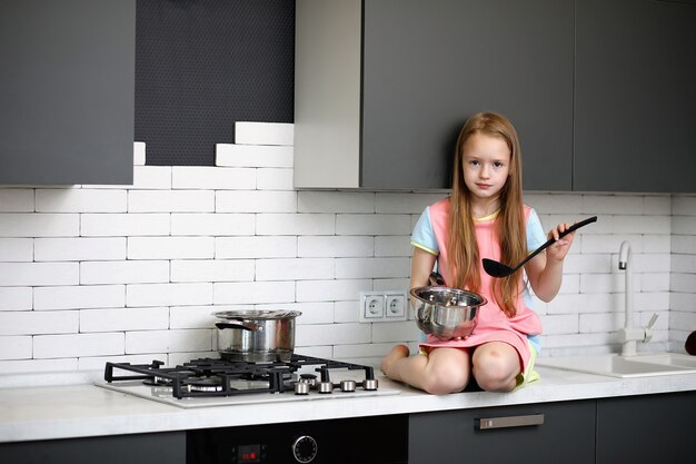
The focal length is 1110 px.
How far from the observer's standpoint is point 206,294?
3480 millimetres

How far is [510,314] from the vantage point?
132 inches

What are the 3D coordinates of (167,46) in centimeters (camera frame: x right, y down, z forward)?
(-56, -57, 342)

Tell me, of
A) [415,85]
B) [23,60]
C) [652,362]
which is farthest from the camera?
[652,362]

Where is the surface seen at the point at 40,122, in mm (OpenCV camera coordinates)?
(-769, -272, 2781)

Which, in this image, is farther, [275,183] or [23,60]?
[275,183]

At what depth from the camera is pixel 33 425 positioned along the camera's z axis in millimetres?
2582

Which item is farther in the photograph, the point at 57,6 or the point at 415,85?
the point at 415,85

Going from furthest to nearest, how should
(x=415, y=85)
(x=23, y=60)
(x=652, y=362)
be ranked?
(x=652, y=362), (x=415, y=85), (x=23, y=60)

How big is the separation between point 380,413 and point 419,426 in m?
0.15

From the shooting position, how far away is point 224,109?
3512 mm

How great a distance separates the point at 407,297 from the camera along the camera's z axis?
3.79 m

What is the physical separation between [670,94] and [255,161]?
1.41 metres

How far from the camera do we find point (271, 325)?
10.7ft

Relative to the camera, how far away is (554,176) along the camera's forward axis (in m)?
3.51

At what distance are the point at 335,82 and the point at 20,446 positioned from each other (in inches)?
56.1

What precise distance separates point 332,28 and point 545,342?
4.74ft

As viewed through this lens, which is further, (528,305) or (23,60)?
(528,305)

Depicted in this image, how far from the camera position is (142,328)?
3.39m

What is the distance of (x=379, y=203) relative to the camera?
12.3 ft

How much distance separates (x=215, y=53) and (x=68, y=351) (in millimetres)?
1019

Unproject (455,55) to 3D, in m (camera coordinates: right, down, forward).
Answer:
(0.32, -0.53, 3.34)

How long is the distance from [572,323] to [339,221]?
1.02 meters
